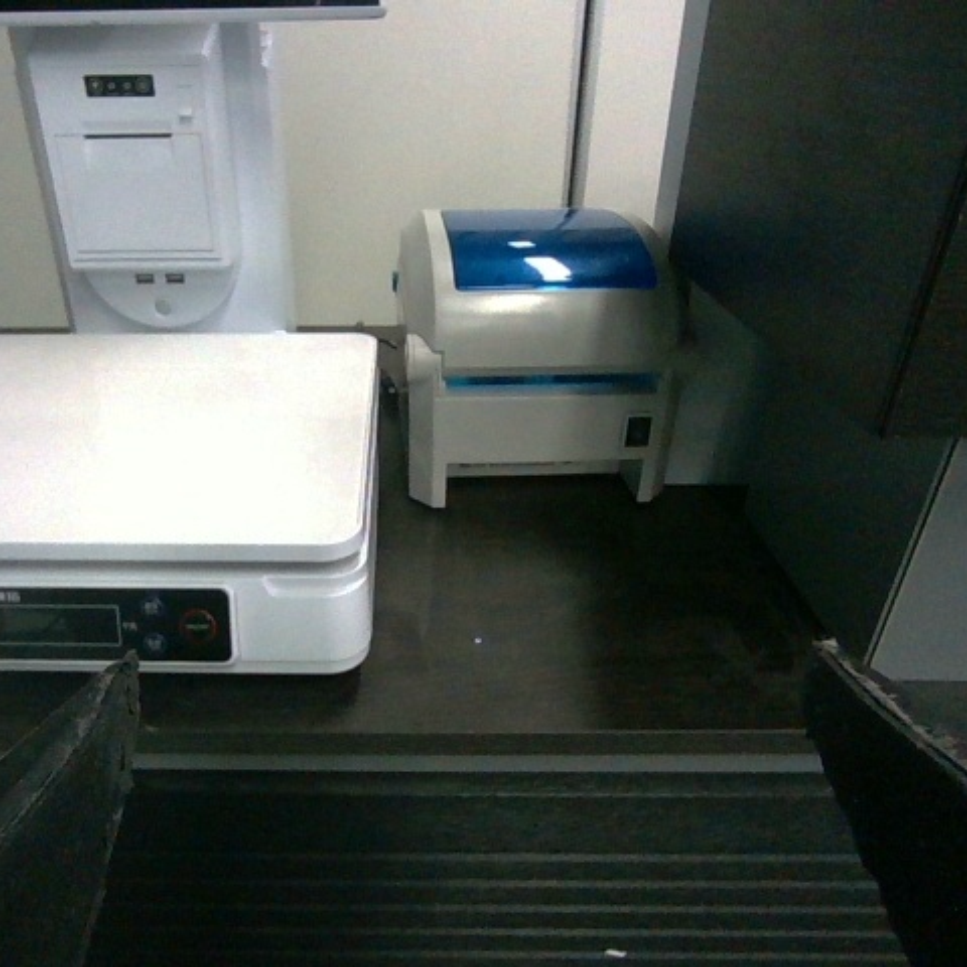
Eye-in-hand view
Distance from the claw tips to the checkout located at (x=492, y=887) is estimated at 15 inches.
